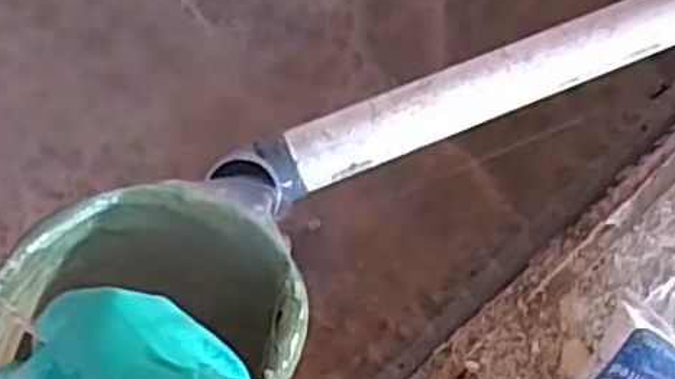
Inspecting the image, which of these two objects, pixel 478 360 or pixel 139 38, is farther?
pixel 139 38

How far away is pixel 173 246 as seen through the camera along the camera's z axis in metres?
0.69

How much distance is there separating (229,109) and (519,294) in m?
0.53

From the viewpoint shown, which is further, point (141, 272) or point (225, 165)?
point (225, 165)

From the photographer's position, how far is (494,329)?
114.0 cm

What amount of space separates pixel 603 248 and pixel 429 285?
0.33 meters

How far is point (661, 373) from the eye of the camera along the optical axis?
39.94 inches

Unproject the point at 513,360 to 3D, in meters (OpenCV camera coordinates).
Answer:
(0.241, 0.235, 1.143)

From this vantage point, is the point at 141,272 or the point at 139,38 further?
the point at 139,38

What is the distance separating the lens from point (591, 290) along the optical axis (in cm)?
115.3

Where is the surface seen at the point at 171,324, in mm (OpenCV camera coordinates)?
(-74, 62, 401)

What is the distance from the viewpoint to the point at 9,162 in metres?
1.39

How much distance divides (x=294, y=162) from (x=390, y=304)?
0.62 m

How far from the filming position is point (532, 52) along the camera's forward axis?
81.0 centimetres

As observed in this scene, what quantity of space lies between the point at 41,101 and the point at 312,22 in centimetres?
43.0

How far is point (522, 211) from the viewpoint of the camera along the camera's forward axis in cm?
139.2

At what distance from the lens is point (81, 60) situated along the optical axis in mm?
1403

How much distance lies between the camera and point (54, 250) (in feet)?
2.13

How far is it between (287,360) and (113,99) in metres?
0.89

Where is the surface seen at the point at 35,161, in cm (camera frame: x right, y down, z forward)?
(-45.5, -4.0, 139.8)

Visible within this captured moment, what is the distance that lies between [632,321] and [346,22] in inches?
26.24

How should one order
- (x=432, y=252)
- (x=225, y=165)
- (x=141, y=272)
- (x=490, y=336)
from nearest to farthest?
(x=141, y=272) < (x=225, y=165) < (x=490, y=336) < (x=432, y=252)

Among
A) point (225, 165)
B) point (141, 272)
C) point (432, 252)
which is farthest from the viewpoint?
point (432, 252)
